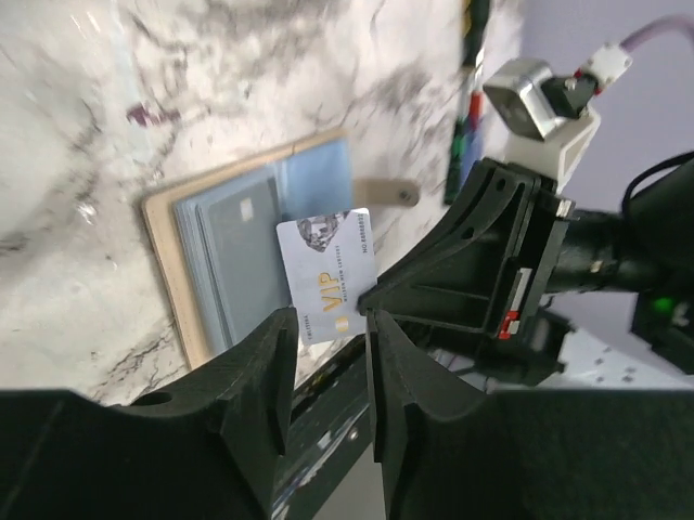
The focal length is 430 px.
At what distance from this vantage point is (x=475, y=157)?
488 mm

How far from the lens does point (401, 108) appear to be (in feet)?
1.191

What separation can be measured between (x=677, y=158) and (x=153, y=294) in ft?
0.963

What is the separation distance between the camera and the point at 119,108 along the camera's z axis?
0.567 ft

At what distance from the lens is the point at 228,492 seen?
0.248 ft

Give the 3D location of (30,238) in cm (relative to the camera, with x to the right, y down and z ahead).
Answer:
(-12.0, -1.0, 15.7)

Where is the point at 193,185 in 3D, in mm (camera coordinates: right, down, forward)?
(-77, -39, 207)

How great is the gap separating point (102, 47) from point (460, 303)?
0.741ft

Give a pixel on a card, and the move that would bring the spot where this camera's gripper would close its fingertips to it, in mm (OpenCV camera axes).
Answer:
(325, 272), offset (-8, -15, 110)

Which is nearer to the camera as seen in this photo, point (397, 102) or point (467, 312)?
point (467, 312)

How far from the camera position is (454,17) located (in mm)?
408

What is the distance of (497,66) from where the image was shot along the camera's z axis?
0.539 m

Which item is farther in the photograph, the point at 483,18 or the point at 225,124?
the point at 483,18

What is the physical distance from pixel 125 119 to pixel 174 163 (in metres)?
0.028

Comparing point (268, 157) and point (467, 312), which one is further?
point (467, 312)

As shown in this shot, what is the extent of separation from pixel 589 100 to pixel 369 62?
15.3cm

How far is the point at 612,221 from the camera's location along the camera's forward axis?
0.267 metres

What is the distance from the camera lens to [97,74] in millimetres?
163
